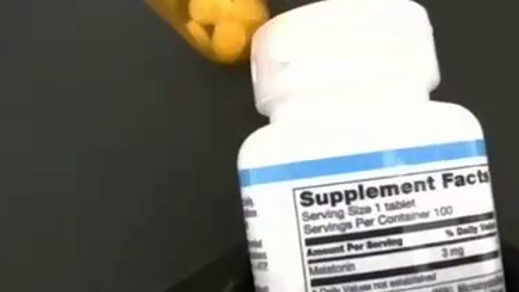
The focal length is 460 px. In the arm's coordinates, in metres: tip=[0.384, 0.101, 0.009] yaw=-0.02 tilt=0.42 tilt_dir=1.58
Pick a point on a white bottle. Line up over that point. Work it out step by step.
White bottle: pixel (365, 233)
Going straight down, the gripper lands at: (369, 255)
Error right in the image ~ -0.003 m
Error up in the image ~ 0.007 m
Image right, in the arm's axes = (cos(yaw), sin(yaw)) = (cos(-0.02), sin(-0.02)) = (1.000, -0.020)
Image up, in the arm's axes = (-sin(yaw), cos(yaw)) = (0.020, 1.000)
Move = error right * image right + error up * image up = -0.003 * (1.000, -0.020) + 0.007 * (0.020, 1.000) = (-0.003, 0.007) m
Goal = tip + move = (0.384, 0.101) + (-0.003, 0.007) = (0.381, 0.108) m
Length of the move = sqrt((-0.003)**2 + 0.007**2) = 0.008 m
Lined up before moving (within 0.02 m)? 0.008 < 0.02, so yes
